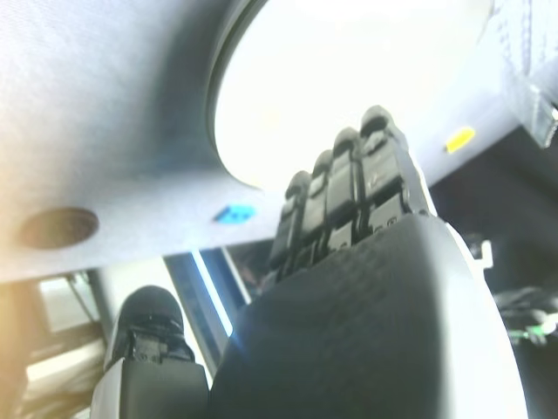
camera to the spot at (x=131, y=226) longer than camera to the spot at (x=10, y=71)? True or false? true
Could you estimate how far the spot at (x=158, y=135) is from the camera (inches)? Roughly is fine. Just the number. 7
Tell which is farther away: the spot at (x=85, y=282) or the spot at (x=157, y=44). spot at (x=85, y=282)
Which of the two, the spot at (x=153, y=274) or the spot at (x=181, y=61), is further from the camera? spot at (x=153, y=274)
distance the spot at (x=181, y=61) and the spot at (x=85, y=282)
Give it in inches. Roughly is fine. Just the number. 26
